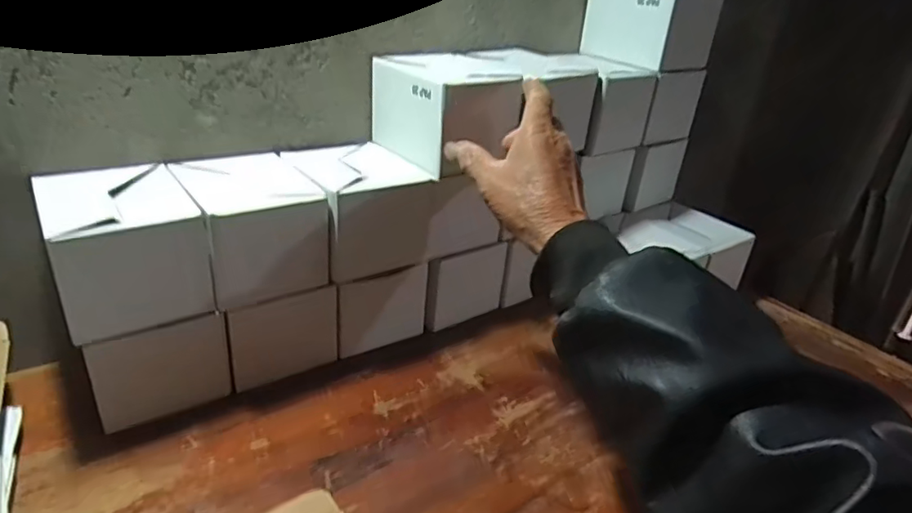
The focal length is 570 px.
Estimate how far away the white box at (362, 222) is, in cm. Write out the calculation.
Opposite edges: (281, 154), (423, 258)
Real span ~ 16.2 cm
Apparent span = sqrt((423 - 281)**2 + (258 - 154)**2) = 176 px
Depth = focal length * real span / apparent span = 570 * 16.2 / 176 = 52.5 cm
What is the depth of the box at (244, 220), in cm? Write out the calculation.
Opposite edges: (240, 155), (277, 297)
Real span ~ 12.2 cm
Apparent span = sqrt((277 - 240)**2 + (297 - 155)**2) = 147 px
Depth = focal length * real span / apparent span = 570 * 12.2 / 147 = 47.3 cm
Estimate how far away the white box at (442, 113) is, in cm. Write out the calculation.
Opposite edges: (371, 115), (520, 115)
Real span ~ 14.1 cm
Apparent span = 520 - 371 = 149 px
Depth = focal length * real span / apparent span = 570 * 14.1 / 149 = 53.9 cm
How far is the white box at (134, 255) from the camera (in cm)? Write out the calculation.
Opposite edges: (109, 169), (148, 328)
Real span ~ 12.3 cm
Apparent span = sqrt((148 - 109)**2 + (328 - 169)**2) = 164 px
Depth = focal length * real span / apparent span = 570 * 12.3 / 164 = 42.8 cm
